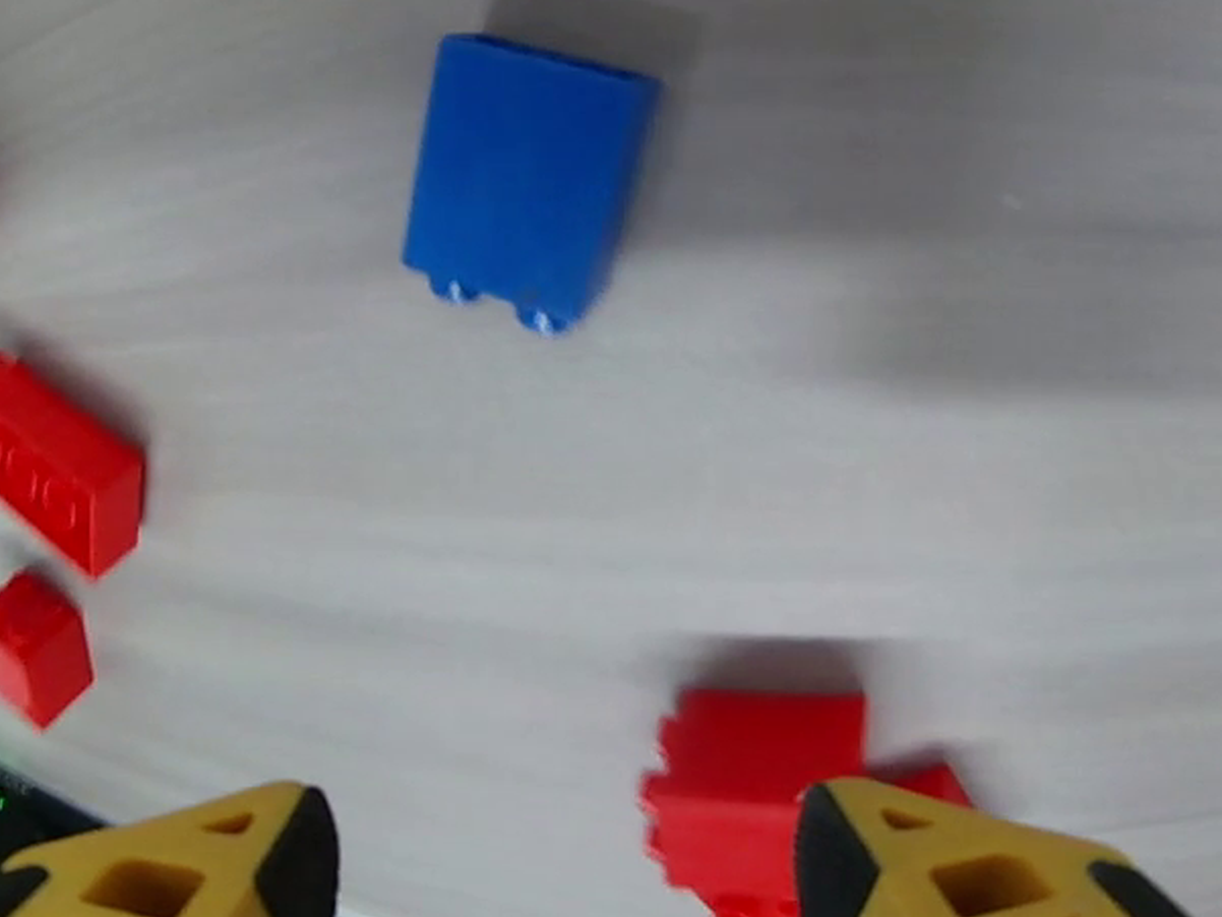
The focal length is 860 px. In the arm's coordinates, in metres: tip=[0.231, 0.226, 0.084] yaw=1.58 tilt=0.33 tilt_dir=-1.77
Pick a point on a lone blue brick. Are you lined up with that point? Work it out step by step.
Lone blue brick: at (531, 175)
Where the gripper would land: (718, 525)
Offset right in the image ≈ -0.027 m
Offset up in the image ≈ 0.063 m
Image right, in the arm's axes = (cos(yaw), sin(yaw)) = (cos(1.58), sin(1.58)) = (-0.009, 1.000)
Image up, in the arm's axes = (-sin(yaw), cos(yaw)) = (-1.000, -0.009)
Move = offset right × image right + offset up × image up = -0.027 × (-0.009, 1.000) + 0.063 × (-1.000, -0.009) = (-0.063, -0.028) m
Target = tip + move = (0.231, 0.226) + (-0.063, -0.028) = (0.168, 0.198) m
Distance to move = √((-0.063)² + (-0.028)²) = 0.069 m
Lined up (within 0.02 m)? 0.069 ≥ 0.02, so no
